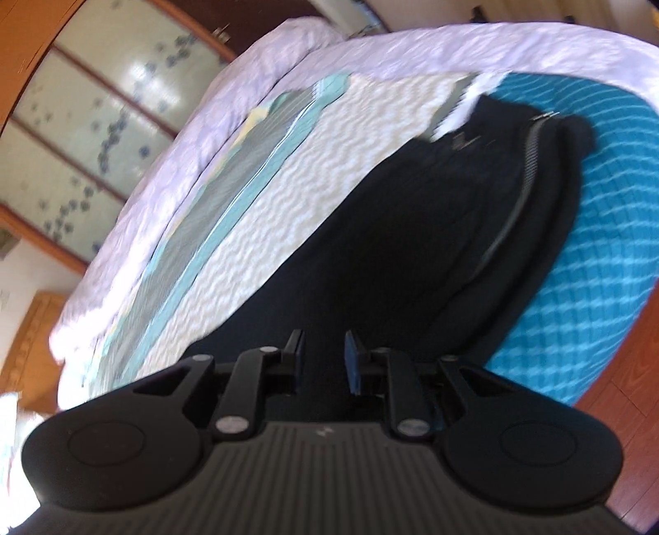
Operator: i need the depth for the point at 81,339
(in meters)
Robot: It's roughly 1.05 meters from the lens.
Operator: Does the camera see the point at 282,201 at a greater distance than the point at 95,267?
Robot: no
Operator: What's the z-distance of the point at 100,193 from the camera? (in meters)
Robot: 1.86 meters from the camera.
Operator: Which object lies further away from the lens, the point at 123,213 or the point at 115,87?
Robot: The point at 115,87 is more distant.
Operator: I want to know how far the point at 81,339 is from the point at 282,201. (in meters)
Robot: I'd say 1.31 meters.
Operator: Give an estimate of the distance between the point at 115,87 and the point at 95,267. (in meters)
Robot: Approximately 1.32 meters.
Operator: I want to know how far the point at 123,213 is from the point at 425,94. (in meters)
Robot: I get 1.55 meters.
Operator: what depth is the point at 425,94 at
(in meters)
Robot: Its depth is about 0.26 meters.
